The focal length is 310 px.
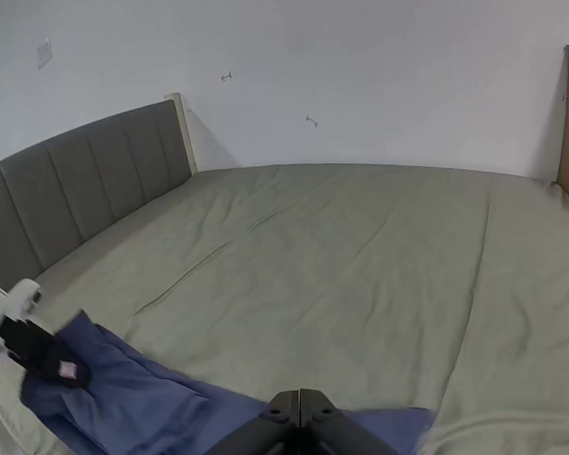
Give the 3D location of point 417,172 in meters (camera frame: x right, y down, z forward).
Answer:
(0.434, -0.191, 0.944)

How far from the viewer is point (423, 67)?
880mm

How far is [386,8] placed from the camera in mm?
831

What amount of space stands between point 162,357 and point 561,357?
55.5 centimetres

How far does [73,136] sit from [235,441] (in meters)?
1.063

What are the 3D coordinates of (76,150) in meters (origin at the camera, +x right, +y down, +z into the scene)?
(-0.665, -0.266, 0.829)

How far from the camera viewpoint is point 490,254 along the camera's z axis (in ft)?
1.600

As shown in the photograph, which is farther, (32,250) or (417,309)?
(32,250)

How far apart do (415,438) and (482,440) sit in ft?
0.243

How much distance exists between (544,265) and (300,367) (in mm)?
488

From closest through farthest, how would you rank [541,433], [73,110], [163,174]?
1. [541,433]
2. [163,174]
3. [73,110]

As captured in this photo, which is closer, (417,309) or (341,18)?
(417,309)

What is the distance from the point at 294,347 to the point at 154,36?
1.445 metres

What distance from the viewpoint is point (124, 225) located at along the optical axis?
0.921 m

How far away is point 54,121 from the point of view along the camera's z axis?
167.1 centimetres

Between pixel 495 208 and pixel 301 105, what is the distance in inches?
30.12

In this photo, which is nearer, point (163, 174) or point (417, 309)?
point (417, 309)

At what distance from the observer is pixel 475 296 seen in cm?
39.8

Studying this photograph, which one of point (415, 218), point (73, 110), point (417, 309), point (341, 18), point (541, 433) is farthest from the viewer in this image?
point (73, 110)

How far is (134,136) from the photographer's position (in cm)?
104.8

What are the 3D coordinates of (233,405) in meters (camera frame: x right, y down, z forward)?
(-0.059, 0.196, 0.299)

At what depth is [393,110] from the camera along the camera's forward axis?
988 mm

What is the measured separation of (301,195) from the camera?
869 mm
